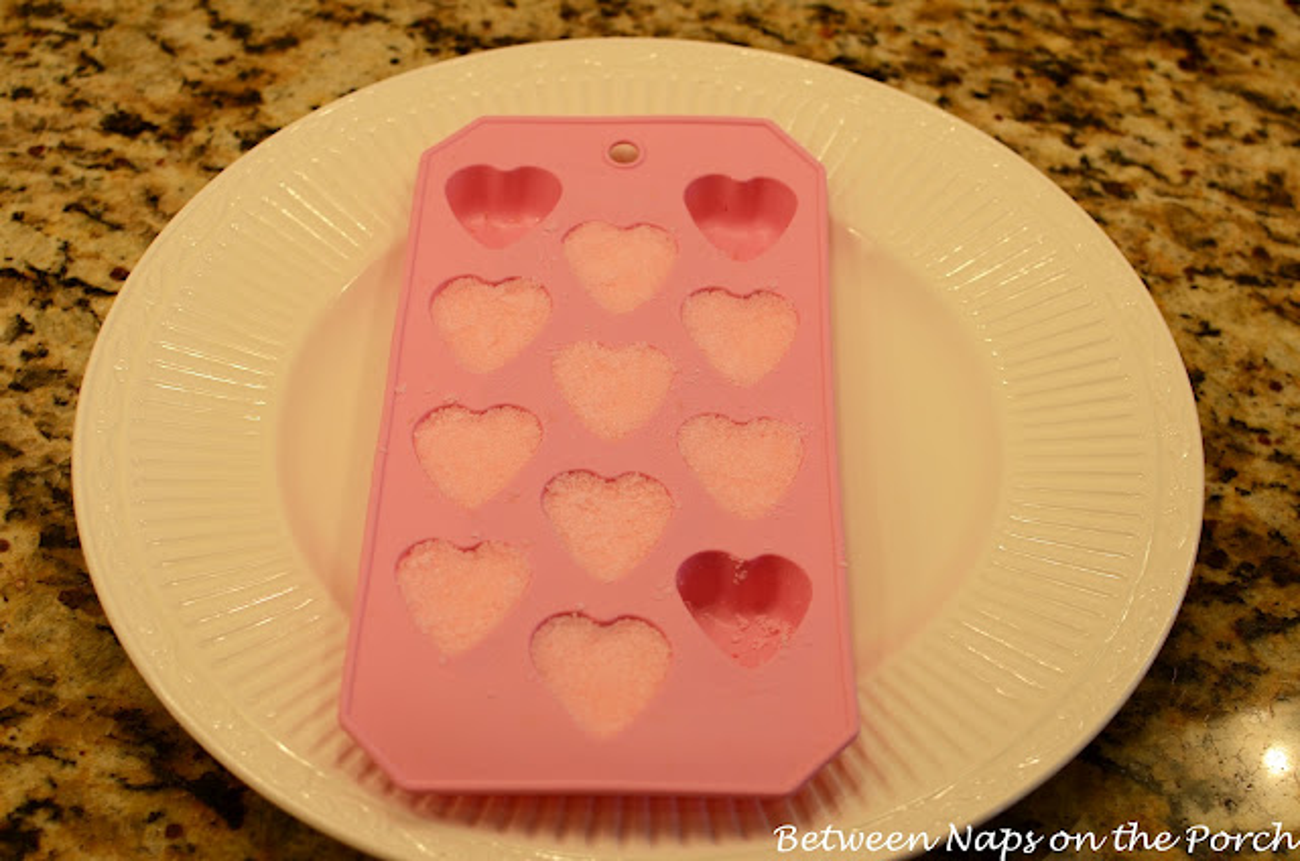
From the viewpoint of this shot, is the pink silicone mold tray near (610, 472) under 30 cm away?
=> no
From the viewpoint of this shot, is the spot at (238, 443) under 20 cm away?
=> no
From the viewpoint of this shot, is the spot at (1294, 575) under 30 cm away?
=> no
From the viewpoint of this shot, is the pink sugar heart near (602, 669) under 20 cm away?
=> no
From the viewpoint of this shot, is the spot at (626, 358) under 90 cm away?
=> yes
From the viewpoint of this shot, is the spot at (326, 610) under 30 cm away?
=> no
